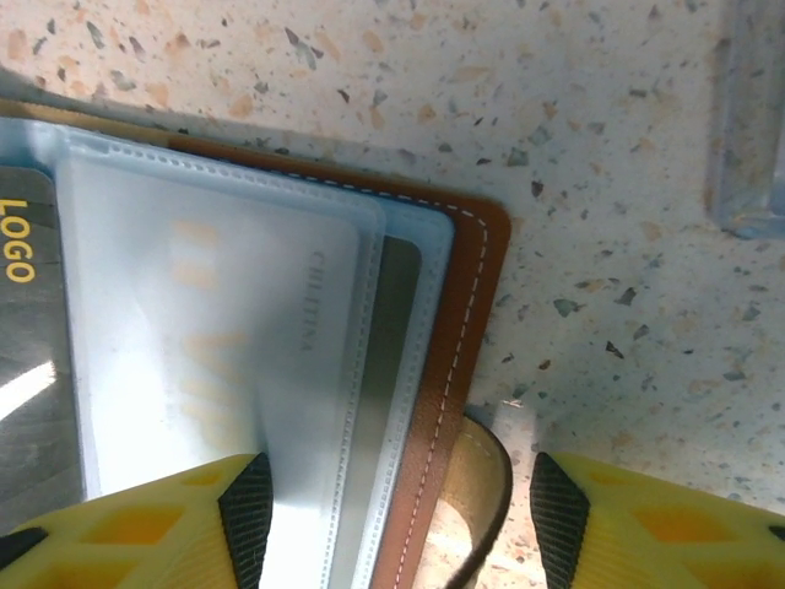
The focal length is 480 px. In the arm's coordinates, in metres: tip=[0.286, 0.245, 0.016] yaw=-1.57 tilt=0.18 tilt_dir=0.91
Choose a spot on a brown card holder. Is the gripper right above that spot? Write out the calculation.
Brown card holder: at (481, 221)
Spot straight below the gripper: (403, 467)
Gap right in the image ≈ 0.013 m
Gap up in the image ≈ 0.049 m
Image right, in the arm's axes = (cos(yaw), sin(yaw)) = (cos(-1.57), sin(-1.57)) = (0.001, -1.000)
Image up, in the arm's axes = (-sin(yaw), cos(yaw)) = (1.000, 0.001)
Move = gap right × image right + gap up × image up = 0.013 × (0.001, -1.000) + 0.049 × (1.000, 0.001) = (0.049, -0.013) m
New position = tip + move = (0.286, 0.245) + (0.049, -0.013) = (0.335, 0.232) m
Distance to move = √(0.049² + (-0.013)²) = 0.051 m
Lined up (within 0.02 m)? 0.051 ≥ 0.02, so no
